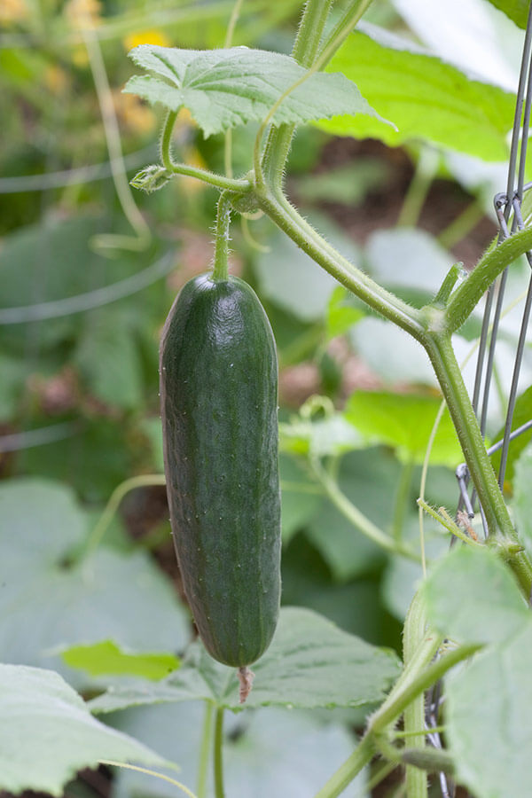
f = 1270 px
Input: Work out how far the lobed leaf seen at (239,87) is from the camera's viewpoint. Use a full sentence.
Output: The picture puts the lobed leaf seen at (239,87) at a depth of 45.2 centimeters.
Input: Less than 100 centimeters between the lens and point (221,623)? Return a boolean.
Output: true
Input: Out of the hanging cucumber seen at (224,461) and point (494,585), which one is the farther away? Use a full sentence.
Output: Looking at the hanging cucumber seen at (224,461) and point (494,585), the one further back is the hanging cucumber seen at (224,461).
Input: Is the plant stem seen at (469,434) less than 100 centimeters from the camera? Return a boolean.
Output: true
Input: Give me the range from the camera to the cucumber stem seen at (222,237). Use a full sentence.
Output: The estimated depth of the cucumber stem seen at (222,237) from the camera is 49.3 centimeters.
Input: The leaf seen at (279,671) — depth? Use a full sentence.
Output: The z-distance from the camera to the leaf seen at (279,671) is 61.8 centimeters.
Input: Please tell me the depth of point (198,512) as seen from the camera. Use a full sentence.
Output: Along the camera's viewing axis, point (198,512) is 50.8 centimeters out.
